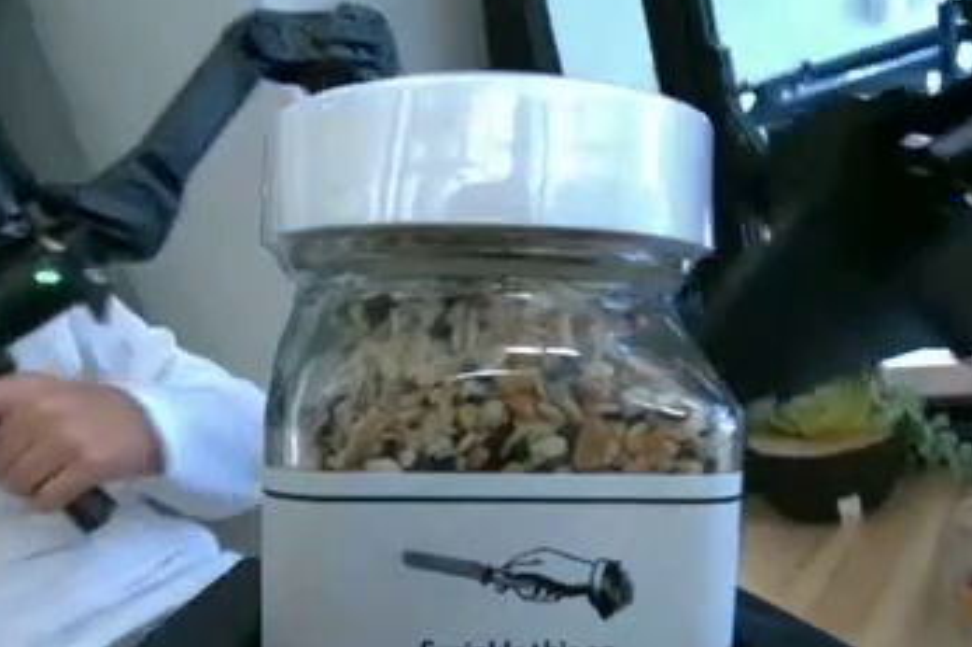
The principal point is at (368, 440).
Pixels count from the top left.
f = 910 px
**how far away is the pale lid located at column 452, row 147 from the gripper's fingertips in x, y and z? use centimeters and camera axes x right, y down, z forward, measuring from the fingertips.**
(-0.5, -4.1, -4.1)

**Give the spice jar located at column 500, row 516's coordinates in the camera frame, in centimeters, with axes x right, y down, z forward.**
(0.9, 0.6, 7.0)

